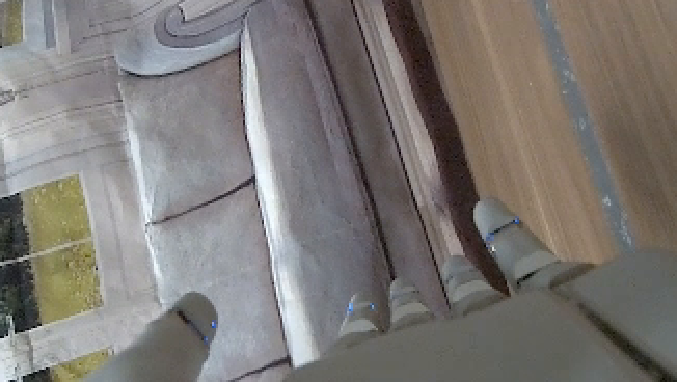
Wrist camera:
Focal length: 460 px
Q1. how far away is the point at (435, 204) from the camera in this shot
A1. 49.9 centimeters

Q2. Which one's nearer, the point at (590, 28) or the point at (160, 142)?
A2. the point at (590, 28)

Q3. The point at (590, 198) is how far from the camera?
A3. 25.2 centimeters

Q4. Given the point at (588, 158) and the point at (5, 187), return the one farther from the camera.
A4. the point at (5, 187)

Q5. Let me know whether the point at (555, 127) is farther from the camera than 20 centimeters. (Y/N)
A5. Y

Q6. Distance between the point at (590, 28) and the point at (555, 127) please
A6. 7.1 centimeters

